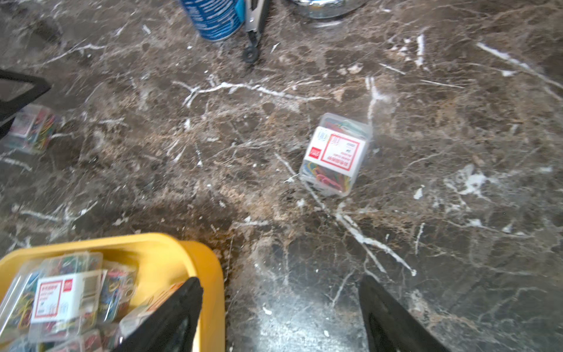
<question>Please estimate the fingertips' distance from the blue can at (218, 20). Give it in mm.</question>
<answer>306 millimeters</answer>
